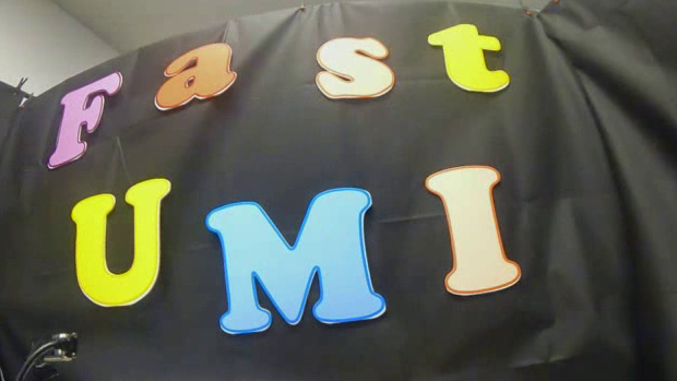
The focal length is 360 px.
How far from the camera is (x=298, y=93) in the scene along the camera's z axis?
0.795 metres

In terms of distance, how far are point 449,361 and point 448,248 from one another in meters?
0.264

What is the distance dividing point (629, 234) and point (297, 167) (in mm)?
733

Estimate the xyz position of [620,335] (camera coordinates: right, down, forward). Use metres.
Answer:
(0.597, 0.305, 0.494)

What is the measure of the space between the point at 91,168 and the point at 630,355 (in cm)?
138.8

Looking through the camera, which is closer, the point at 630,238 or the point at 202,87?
the point at 630,238

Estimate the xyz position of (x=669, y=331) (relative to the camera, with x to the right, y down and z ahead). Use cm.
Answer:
(63.0, 24.9, 38.2)

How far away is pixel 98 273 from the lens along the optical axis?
0.669 m

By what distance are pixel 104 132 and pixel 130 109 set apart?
9.9cm

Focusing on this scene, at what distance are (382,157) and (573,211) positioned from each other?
17.46 inches

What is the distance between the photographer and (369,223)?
699 millimetres

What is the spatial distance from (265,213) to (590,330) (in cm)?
74.8

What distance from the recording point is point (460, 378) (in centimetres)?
56.6

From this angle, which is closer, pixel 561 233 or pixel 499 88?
pixel 561 233

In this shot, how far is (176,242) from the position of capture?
0.693 meters

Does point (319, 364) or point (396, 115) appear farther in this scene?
point (396, 115)

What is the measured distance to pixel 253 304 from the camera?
650 mm

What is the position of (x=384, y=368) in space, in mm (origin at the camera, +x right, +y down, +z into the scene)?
(87, 390, 592)

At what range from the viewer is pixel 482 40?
837mm

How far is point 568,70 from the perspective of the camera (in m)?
0.749

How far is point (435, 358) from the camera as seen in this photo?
0.590m
